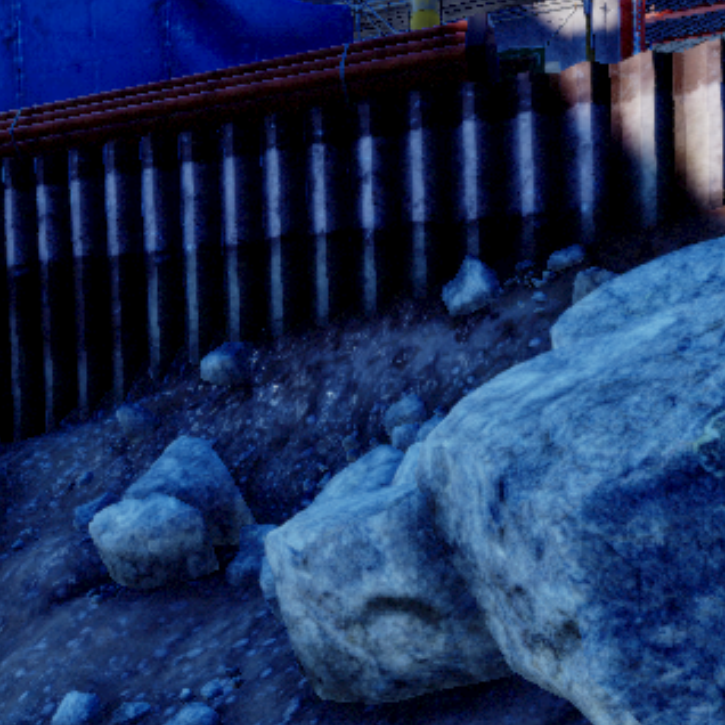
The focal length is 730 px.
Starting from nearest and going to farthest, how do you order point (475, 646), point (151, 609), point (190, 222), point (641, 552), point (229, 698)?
point (641, 552), point (475, 646), point (229, 698), point (151, 609), point (190, 222)

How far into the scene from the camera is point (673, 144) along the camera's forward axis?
6258 millimetres

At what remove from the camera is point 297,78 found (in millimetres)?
7409

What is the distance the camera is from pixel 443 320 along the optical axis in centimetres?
651

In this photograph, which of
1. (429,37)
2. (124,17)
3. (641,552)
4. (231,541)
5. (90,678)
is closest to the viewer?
(641,552)

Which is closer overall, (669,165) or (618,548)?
(618,548)

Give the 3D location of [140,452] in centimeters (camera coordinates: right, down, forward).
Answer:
(-207, 84, 671)

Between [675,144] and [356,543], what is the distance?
5.30 meters

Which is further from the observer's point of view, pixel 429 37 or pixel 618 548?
pixel 429 37

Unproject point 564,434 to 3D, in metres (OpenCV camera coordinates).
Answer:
(0.49, 0.18, 1.80)

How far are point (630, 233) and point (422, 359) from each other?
80.4 inches

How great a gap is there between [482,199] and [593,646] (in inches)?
219

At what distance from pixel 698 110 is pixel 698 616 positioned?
18.4 ft

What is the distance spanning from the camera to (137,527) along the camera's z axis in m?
4.50

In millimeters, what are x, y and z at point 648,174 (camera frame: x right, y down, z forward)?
(2392, -1573, 6202)

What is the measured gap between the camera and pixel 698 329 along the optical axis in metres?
1.89

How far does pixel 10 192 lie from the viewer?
8.55m

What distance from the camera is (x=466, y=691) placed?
2438 mm

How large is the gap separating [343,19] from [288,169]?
7498 millimetres

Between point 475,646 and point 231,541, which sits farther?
point 231,541

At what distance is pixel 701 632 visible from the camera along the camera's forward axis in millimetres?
1579

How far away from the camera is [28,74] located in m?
16.1

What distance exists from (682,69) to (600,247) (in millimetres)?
1629
